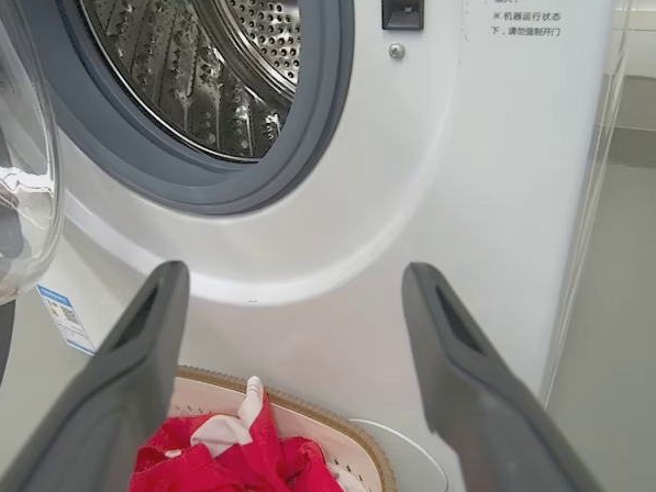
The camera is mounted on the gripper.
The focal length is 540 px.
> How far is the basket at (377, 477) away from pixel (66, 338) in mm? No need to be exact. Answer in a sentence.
The distance is about 468 mm.
